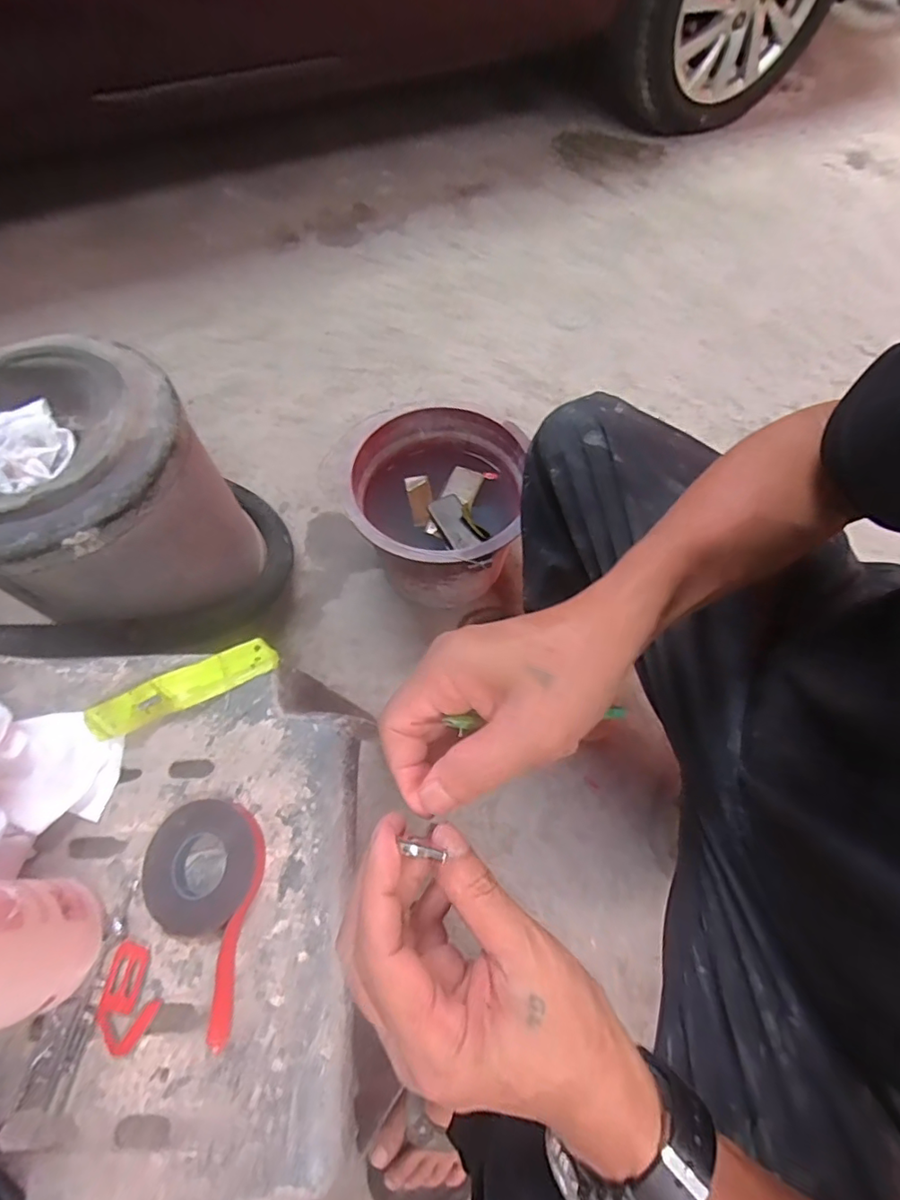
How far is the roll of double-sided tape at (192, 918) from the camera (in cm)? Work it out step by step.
Edges: (254, 818), (208, 1044)
Physical size ~ 15.4 cm
Size in the image = sqrt((254 - 208)**2 + (1044 - 818)**2) = 231 px
Focal length ~ 530 px
Depth = focal length * physical size / size in the image = 530 * 15.4 / 231 = 35.3 cm
